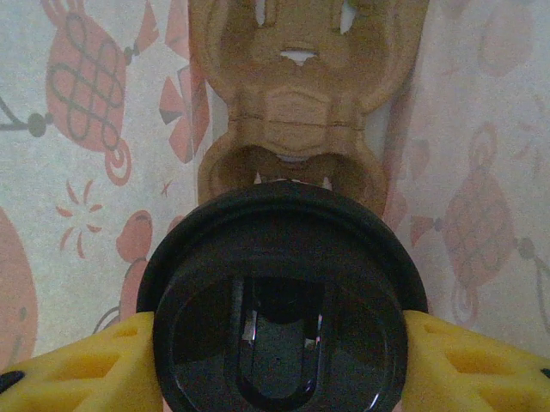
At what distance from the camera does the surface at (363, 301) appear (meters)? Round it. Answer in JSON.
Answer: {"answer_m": 0.08}
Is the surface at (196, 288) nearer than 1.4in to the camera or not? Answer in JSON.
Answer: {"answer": false}
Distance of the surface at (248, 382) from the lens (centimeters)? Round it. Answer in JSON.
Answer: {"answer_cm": 9}
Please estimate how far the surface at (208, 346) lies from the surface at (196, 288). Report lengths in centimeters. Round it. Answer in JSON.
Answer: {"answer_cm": 2}
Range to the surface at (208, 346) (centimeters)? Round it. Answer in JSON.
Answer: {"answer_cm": 8}
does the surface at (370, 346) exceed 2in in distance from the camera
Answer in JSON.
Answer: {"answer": true}
